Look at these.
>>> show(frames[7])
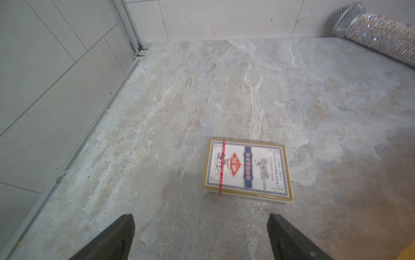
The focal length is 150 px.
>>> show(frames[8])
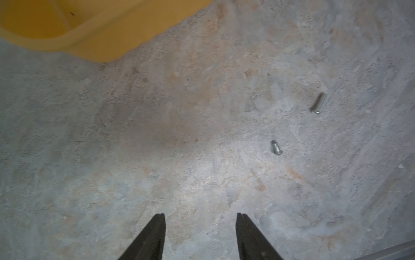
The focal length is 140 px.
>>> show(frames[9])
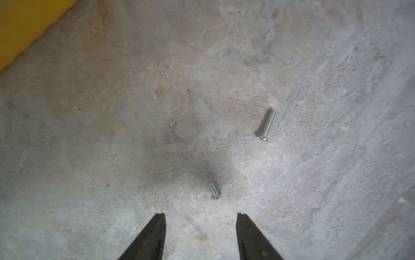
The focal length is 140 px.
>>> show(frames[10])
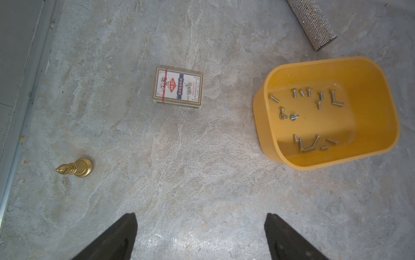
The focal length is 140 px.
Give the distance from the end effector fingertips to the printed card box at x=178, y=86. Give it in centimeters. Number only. 21.5
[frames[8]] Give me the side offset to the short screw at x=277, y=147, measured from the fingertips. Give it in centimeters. right 8.2
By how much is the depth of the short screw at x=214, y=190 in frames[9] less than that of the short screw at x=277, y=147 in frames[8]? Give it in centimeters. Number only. 4.1
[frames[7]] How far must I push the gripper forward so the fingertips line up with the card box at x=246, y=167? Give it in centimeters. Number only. 6.0
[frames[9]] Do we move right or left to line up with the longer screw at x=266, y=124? right
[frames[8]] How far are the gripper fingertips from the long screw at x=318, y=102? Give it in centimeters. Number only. 16.0
